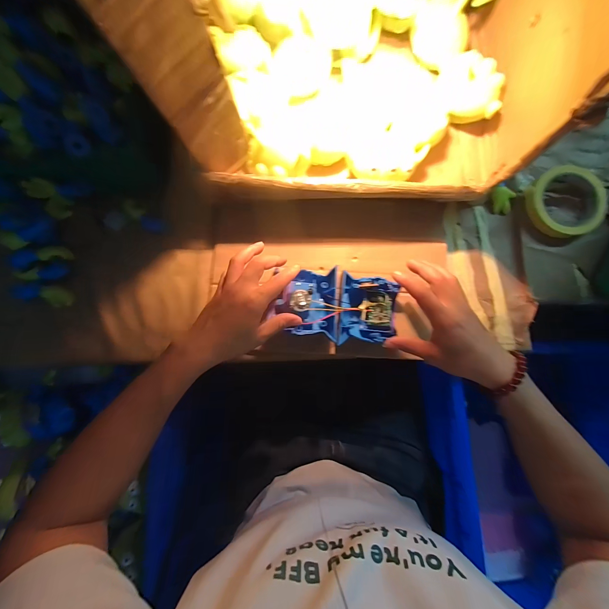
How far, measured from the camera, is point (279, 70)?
0.392 meters

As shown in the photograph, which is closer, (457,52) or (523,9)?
(523,9)

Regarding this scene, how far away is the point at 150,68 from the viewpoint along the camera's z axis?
0.186m

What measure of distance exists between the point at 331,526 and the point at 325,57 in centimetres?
60.3

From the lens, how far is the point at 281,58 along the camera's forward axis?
0.386 metres

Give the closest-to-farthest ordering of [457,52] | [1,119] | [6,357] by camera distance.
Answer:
[1,119], [457,52], [6,357]

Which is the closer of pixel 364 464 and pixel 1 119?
pixel 1 119

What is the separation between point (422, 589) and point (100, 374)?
21.69 inches

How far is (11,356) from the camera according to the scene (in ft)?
1.761

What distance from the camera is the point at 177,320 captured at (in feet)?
1.206

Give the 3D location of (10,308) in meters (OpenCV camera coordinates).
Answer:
(-0.555, 0.008, 0.519)

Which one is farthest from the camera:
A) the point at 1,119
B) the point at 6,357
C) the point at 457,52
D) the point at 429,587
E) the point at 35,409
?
the point at 6,357

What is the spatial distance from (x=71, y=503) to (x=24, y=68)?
42.7 cm

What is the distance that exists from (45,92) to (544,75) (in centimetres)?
56.0

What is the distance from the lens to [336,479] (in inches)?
15.49

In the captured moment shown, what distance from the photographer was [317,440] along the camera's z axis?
0.443 metres

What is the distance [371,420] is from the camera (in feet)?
1.729

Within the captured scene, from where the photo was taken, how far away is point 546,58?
32.2 centimetres

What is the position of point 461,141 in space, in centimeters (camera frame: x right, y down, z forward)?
(24.1, -25.1, 42.3)

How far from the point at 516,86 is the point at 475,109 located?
2.18 inches

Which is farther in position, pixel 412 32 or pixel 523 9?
pixel 412 32

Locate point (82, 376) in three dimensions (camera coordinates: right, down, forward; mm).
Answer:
(-397, 129, 491)

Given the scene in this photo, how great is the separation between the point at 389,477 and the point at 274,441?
0.190 metres
